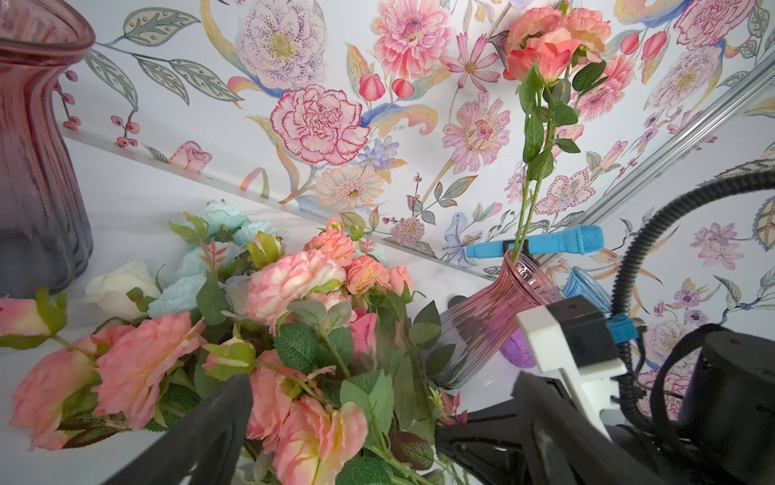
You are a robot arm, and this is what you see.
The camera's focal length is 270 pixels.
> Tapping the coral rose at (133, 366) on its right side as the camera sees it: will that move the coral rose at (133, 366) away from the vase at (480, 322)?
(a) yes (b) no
a
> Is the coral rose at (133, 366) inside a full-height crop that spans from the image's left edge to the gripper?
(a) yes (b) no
a
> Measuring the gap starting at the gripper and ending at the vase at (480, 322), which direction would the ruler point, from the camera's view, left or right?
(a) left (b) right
b
